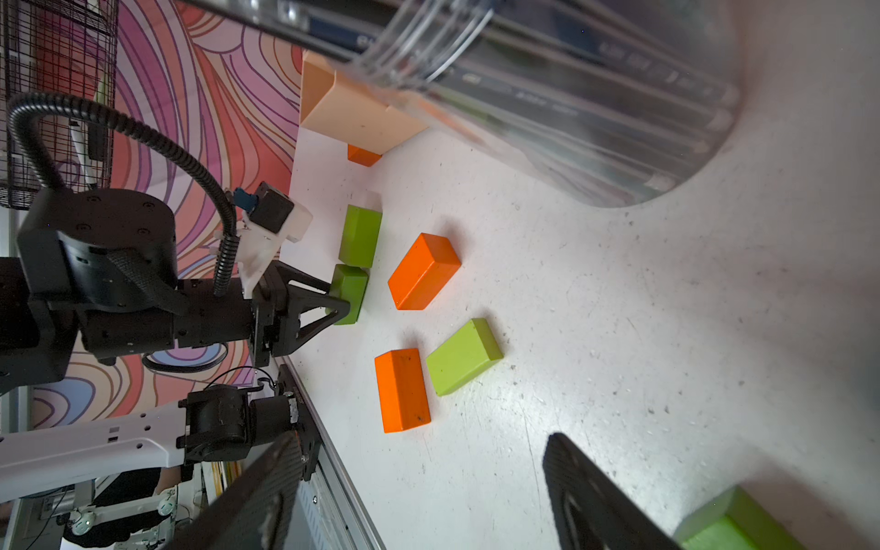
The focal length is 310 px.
**Question:** Any idea how wide the orange block at column 429, row 266 is? In millimetres, please. Leave out the unit.
**Answer:** 39

**Question:** From this photo, how wide is the light green block at column 469, row 352? In millimetres, please. Leave out the unit.
**Answer:** 32

**Question:** Sanity check: how long is the orange block at column 429, row 266 really? In millimetres, please. Leave out the unit.
**Answer:** 67

